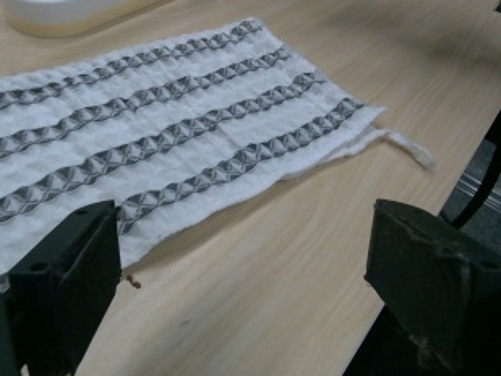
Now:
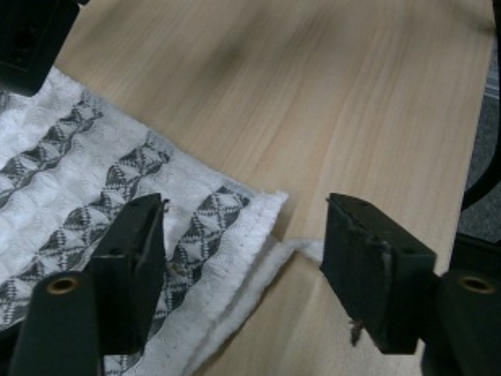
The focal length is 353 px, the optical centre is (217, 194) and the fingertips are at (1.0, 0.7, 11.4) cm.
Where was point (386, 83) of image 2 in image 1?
[443, 92]
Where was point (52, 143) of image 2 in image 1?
[264, 60]
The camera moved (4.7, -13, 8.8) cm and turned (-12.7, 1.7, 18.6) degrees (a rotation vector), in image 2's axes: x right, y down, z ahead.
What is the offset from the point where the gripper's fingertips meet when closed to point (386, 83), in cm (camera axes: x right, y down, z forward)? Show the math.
In image 1: (443, 92)
Lens distortion: small
Corrected for the turn = (443, 92) rotated by (12.7, -1.7, -18.6) degrees = (393, -72)
Disparity in y = -72 - 83 = -155 px
Pixels from centre = -72 - 194 = -266 px
Depth = (focal length * move down - pixels from centre * move ahead) / disparity = (353 * (-13) - (-266) * 8.8) / (-155) = (-4589 - (-2340.8)) / (-155) = -2248.2 / (-155) = 14.5 cm
Right of the camera = (x - centre x) * depth / focal length = (386 - 217) * 14.5 / 353 = 6.9 cm
Down from the camera = (y - centre y) * depth / focal length = (83 - 194) * 14.5 / 353 = -4.6 cm
Offset = (right, down, depth) - fingertips = (6.9, -4.6, 14.5) - (1.0, 0.7, 11.4) = (5.9, -5.3, 3.1) cm
Would closing now pinch that exact spot? no
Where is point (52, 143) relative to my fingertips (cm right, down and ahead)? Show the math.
In image 1: (264, 60)
Lens distortion: small
Corrected for the turn = (264, 60) rotated by (12.7, -1.7, -18.6) degrees = (194, -46)
Disparity in y = -46 - 143 = -189 px
Pixels from centre = -46 - 194 = -240 px
Depth = (focal length * move down - pixels from centre * move ahead) / disparity = (353 * (-13) - (-240) * 8.8) / (-189) = (-4589 - (-2112)) / (-189) = -2477 / (-189) = 13.1 cm
Right of the camera = (x - centre x) * depth / focal length = (52 - 217) * 13.1 / 353 = -6.1 cm
Down from the camera = (y - centre y) * depth / focal length = (143 - 194) * 13.1 / 353 = -1.9 cm
Offset = (right, down, depth) - fingertips = (-6.1, -1.9, 13.1) - (1.0, 0.7, 11.4) = (-7.1, -2.6, 1.7) cm
Would closing now pinch that exact spot? no
